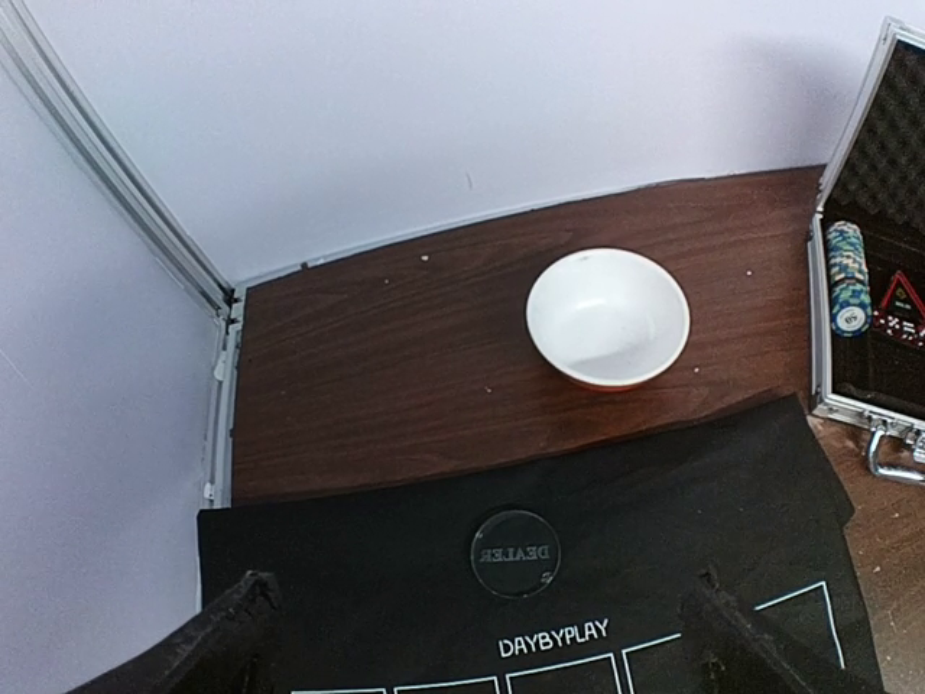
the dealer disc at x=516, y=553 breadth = 6.0 cm
